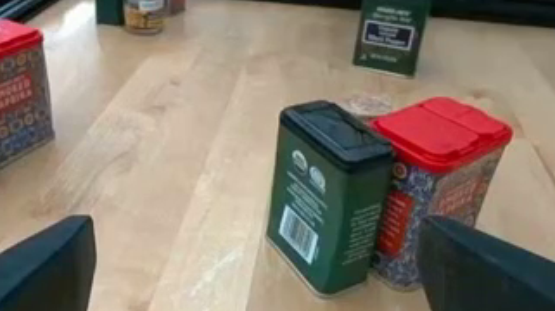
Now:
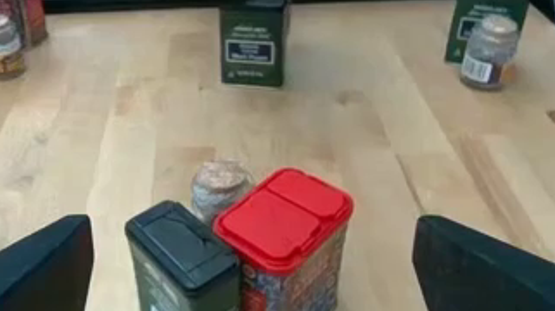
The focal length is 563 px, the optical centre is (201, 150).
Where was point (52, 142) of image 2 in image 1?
[185, 85]
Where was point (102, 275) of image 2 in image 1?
[226, 189]
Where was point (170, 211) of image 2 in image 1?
[325, 108]
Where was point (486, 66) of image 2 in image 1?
out of view
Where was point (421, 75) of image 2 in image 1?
out of view
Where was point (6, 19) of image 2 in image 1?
out of view
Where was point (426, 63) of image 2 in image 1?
out of view
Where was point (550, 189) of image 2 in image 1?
out of view
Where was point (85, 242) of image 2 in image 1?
on the gripper
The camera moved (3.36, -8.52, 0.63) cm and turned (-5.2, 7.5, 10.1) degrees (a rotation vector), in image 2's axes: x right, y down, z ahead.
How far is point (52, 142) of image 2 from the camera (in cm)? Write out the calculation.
Same point in image 1: (185, 85)
Lens distortion: small
With the camera's turn undone = (185, 85) rotated by (5.2, -7.5, -10.1) degrees = (94, 42)
Shift in y = 42 - 142 = -100 px
Pixels from centre = 42 - 150 = -108 px
Depth = (focal length × move down - pixels from centre × move ahead) / shift = (563 × (-8.52) - (-108) × 0.63) / (-100) = (-4796.76 - (-68.04)) / (-100) = -4728.72 / (-100) = 47.3 cm
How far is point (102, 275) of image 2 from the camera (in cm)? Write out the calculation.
Same point in image 1: (226, 189)
Lens distortion: small
With the camera's turn undone = (226, 189) rotated by (5.2, -7.5, -10.1) degrees = (154, 140)
Shift in y = 140 - 275 = -135 px
Pixels from centre = 140 - 150 = -10 px
Depth = (focal length × move down - pixels from centre × move ahead) / shift = (563 × (-8.52) - (-10) × 0.63) / (-135) = (-4796.76 - (-6.3)) / (-135) = -4790.46 / (-135) = 35.5 cm
